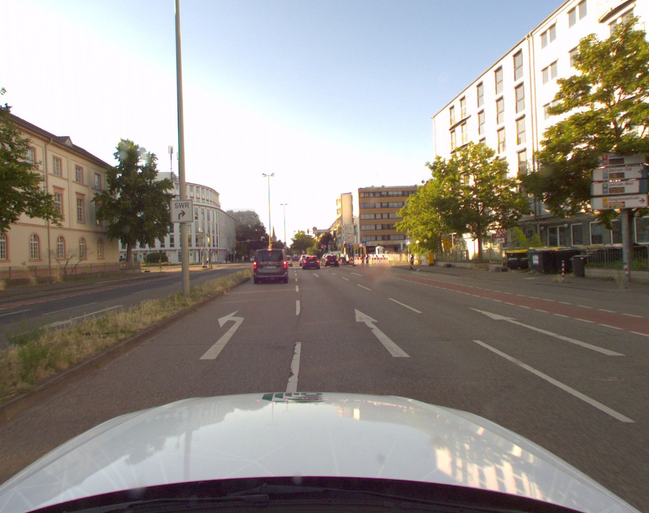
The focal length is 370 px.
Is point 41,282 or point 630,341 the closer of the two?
point 630,341

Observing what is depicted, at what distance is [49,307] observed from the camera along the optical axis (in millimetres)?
12159

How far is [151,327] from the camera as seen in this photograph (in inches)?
281

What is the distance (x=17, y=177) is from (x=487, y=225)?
34.7m

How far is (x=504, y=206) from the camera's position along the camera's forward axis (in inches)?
1111

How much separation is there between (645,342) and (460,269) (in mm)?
24949

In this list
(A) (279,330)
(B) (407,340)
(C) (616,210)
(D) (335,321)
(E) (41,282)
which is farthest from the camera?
(E) (41,282)

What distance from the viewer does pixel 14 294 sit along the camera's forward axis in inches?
728

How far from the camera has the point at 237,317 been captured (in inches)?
359

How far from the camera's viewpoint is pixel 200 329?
299 inches

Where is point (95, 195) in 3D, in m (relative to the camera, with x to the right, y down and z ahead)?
(-24.27, -6.29, 36.42)

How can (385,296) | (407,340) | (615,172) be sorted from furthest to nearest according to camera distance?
(615,172) > (385,296) > (407,340)

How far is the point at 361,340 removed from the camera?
671 cm

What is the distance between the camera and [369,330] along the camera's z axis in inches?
297

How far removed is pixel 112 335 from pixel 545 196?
18.7 meters

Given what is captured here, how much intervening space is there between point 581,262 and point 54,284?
32641 mm

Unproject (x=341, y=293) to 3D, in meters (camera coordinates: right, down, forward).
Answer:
(0.56, 1.43, 14.66)

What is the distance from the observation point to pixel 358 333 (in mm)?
7273

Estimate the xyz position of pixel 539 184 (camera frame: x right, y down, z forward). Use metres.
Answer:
(9.44, -3.19, 17.50)

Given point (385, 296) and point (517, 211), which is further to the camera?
point (517, 211)

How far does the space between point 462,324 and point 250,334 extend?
4437 millimetres

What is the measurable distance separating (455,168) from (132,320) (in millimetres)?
28904

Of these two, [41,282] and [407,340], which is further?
[41,282]
